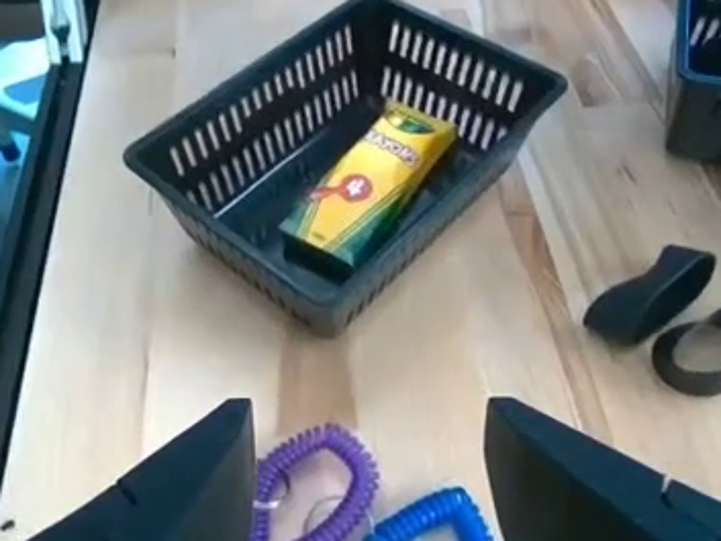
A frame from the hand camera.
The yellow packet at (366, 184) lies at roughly 11.7 in from the camera.
